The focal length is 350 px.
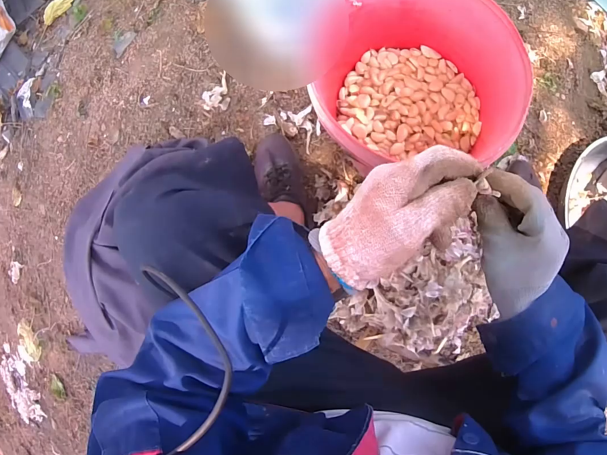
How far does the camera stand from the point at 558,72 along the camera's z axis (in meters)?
0.644

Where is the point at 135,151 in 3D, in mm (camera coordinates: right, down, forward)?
(-418, -171, 780)

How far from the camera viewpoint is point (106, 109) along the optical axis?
0.837 metres

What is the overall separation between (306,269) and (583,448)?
1.109 feet

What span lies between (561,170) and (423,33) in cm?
48.1

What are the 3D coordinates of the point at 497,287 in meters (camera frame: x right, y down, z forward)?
(0.171, 0.058, 0.278)

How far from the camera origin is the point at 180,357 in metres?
0.286

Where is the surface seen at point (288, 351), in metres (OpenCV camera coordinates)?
(-0.017, 0.117, 0.321)

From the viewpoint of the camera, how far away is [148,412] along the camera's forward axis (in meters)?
0.247

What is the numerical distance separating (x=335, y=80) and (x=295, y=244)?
0.441 m

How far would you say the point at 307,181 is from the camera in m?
0.776

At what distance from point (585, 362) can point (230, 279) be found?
35.7 cm

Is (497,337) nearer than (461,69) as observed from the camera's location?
Yes

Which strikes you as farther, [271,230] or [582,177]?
[582,177]

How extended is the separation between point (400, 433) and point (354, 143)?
0.335 m

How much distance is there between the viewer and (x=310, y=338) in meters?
0.322

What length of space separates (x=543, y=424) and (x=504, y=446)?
54 mm

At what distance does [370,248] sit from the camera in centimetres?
26.3

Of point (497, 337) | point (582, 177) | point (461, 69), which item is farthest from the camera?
point (582, 177)

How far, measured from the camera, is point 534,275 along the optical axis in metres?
0.251

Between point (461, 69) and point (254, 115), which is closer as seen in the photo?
point (461, 69)

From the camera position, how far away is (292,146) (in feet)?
2.499

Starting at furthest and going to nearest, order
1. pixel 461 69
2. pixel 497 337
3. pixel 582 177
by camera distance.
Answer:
pixel 582 177, pixel 461 69, pixel 497 337
